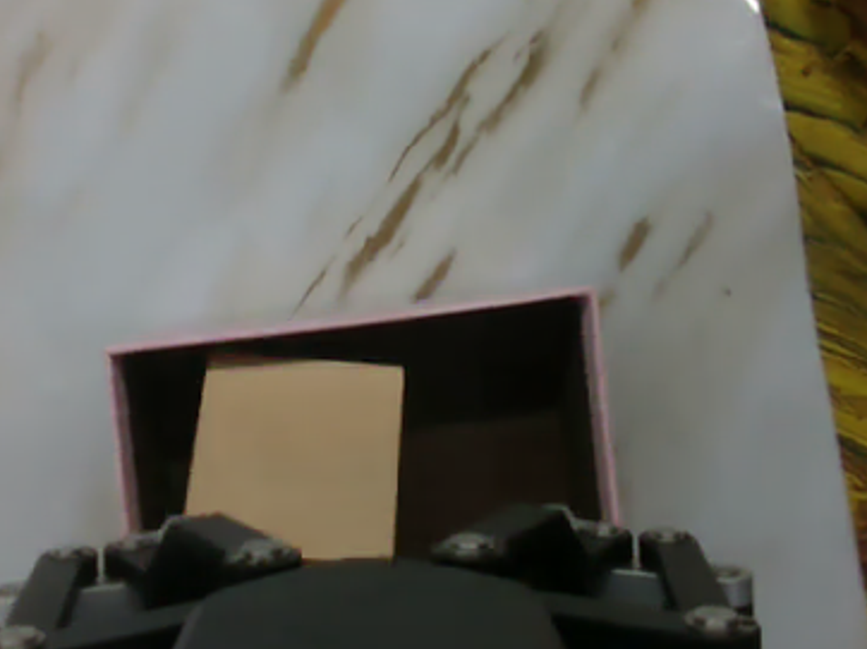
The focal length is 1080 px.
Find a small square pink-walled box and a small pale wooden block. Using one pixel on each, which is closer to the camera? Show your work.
Small square pink-walled box: pixel (508, 427), depth ≈ 38.3 cm
Small pale wooden block: pixel (295, 451), depth ≈ 31.5 cm
Comparison: 31.5 < 38.3
Closer to the camera: small pale wooden block
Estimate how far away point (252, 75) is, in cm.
38.4
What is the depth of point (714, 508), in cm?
38.7
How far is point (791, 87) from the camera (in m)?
0.39
